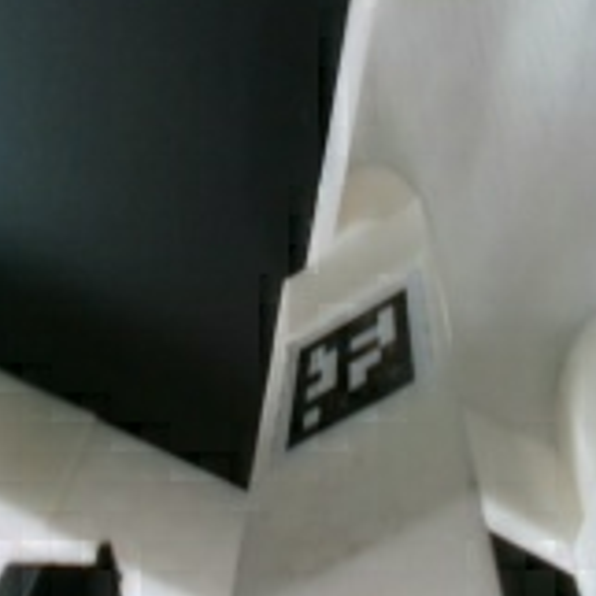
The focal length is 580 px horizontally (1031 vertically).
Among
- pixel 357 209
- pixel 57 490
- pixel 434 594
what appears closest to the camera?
pixel 434 594

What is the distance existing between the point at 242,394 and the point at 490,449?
67mm

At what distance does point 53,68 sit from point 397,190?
0.087 m

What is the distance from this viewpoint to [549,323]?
0.485 ft

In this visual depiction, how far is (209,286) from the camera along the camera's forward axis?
0.157 metres

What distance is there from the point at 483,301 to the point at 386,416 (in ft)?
0.259

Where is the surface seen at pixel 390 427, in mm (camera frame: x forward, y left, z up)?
(76, -12, -10)

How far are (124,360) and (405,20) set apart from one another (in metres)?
0.091

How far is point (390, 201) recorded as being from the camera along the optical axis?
5.34 inches

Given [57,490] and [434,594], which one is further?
[57,490]

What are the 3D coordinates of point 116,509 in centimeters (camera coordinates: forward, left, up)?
(15.1, 4.6, -3.0)

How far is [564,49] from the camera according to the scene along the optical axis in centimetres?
13.4

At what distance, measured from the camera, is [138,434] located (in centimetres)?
16.8

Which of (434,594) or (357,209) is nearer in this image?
(434,594)

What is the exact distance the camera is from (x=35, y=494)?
14.6 cm

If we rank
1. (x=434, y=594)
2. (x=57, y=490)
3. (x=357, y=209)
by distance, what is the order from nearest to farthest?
1. (x=434, y=594)
2. (x=357, y=209)
3. (x=57, y=490)

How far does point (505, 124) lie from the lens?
0.454 feet

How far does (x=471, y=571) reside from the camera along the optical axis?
0.210ft

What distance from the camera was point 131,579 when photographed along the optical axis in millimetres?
143

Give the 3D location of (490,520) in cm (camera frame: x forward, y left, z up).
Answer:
(13.1, -4.4, -2.8)

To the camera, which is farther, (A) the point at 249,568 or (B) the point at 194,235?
(B) the point at 194,235

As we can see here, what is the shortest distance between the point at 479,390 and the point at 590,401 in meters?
0.028

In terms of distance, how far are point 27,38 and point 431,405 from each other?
118mm
